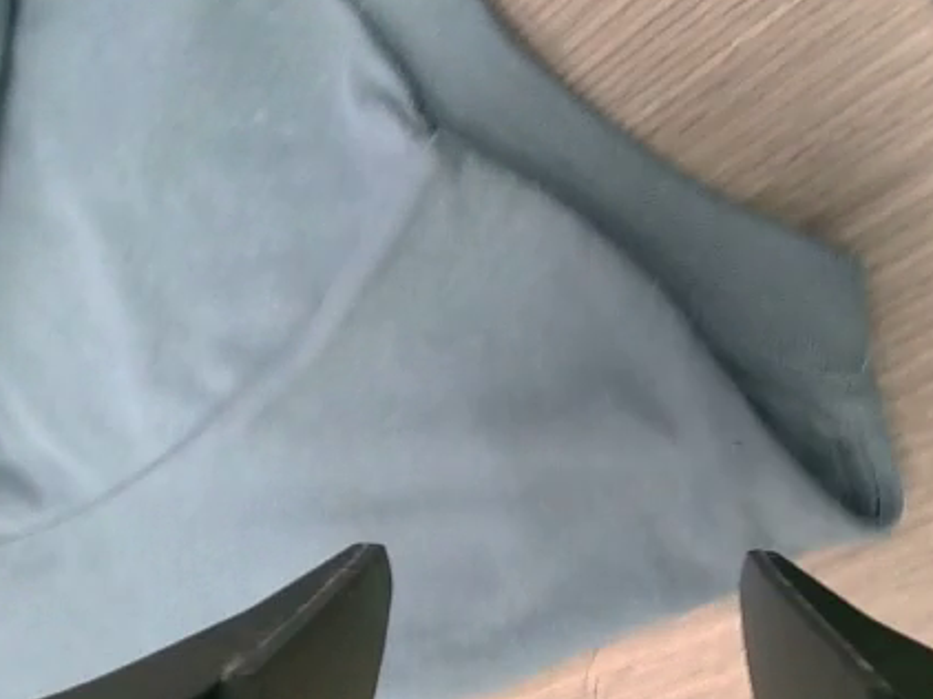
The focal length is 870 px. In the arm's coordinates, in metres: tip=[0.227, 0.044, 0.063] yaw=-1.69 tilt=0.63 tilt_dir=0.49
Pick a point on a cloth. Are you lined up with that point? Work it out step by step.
Cloth: at (259, 273)
Where the gripper would land if lowered straight down: (650, 467)
Gap right in the image ~ -0.100 m
Gap up in the image ~ 0.036 m
Image right, in the arm's axes = (cos(yaw), sin(yaw)) = (cos(-1.69), sin(-1.69)) = (-0.119, -0.993)
Image up, in the arm's axes = (-sin(yaw), cos(yaw)) = (0.993, -0.119)
Move = gap right * image right + gap up * image up = -0.100 * (-0.119, -0.993) + 0.036 * (0.993, -0.119) = (0.048, 0.095) m
Target = tip + move = (0.227, 0.044) + (0.048, 0.095) = (0.275, 0.139) m
Length of the move = sqrt(0.048**2 + 0.095**2) = 0.106 m
Lined up (within 0.02 m)? 0.106 >= 0.02, so no
